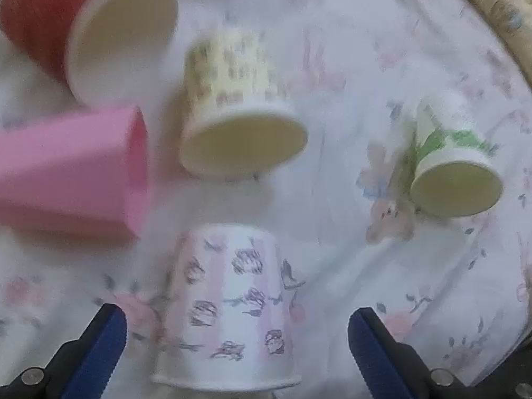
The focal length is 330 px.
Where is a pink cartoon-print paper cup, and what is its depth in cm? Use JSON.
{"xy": [227, 326], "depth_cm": 12.3}
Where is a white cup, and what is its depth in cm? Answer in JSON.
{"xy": [455, 179], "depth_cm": 18.1}
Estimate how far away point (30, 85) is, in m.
0.176
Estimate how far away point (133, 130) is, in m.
0.138
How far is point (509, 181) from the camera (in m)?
0.236
